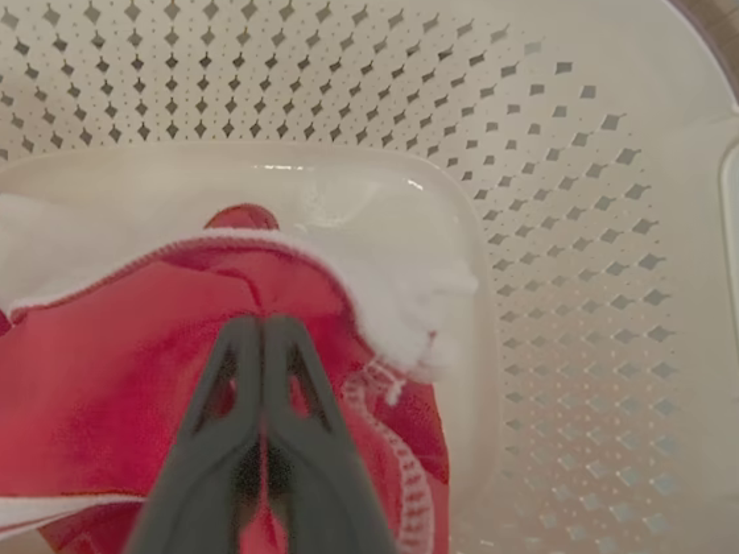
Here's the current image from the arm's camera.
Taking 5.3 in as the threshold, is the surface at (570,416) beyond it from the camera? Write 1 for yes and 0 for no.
1
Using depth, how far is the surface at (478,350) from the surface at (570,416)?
1.7 in
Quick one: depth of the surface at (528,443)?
8.6 in
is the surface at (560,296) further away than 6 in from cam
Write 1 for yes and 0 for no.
1
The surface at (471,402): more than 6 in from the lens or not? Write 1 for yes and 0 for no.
1
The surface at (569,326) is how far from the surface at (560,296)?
0.4 in
